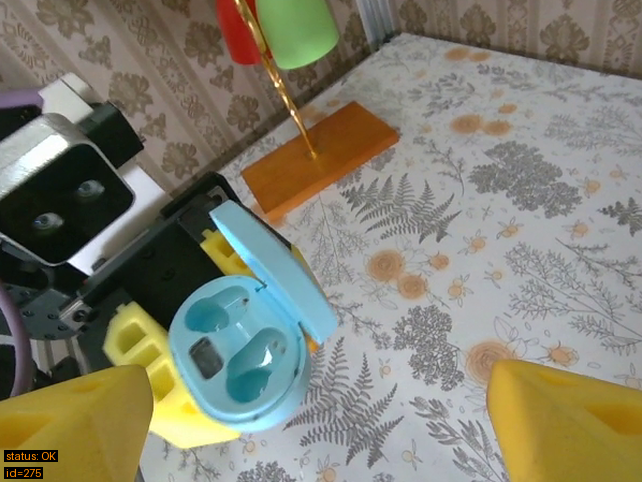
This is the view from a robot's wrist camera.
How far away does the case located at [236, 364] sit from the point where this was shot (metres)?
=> ~0.14 meters.
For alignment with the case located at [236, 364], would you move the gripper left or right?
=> Left.
